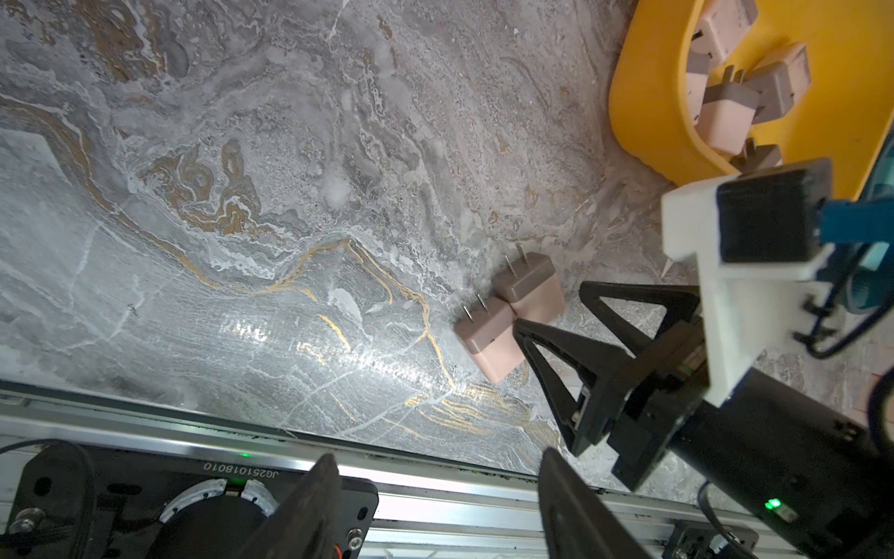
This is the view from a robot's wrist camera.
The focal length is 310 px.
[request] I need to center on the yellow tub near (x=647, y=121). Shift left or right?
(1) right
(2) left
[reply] (1)
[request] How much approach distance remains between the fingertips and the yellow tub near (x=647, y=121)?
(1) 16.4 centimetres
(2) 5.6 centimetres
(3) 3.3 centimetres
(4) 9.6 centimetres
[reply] (1)
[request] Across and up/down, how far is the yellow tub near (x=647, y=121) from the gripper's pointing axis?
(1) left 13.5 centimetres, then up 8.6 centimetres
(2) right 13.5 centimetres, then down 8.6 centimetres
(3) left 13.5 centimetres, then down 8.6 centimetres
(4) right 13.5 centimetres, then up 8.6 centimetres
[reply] (4)
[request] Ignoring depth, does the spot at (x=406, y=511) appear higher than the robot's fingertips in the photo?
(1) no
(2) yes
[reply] (1)
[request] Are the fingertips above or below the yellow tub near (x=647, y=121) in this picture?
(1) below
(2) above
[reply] (1)
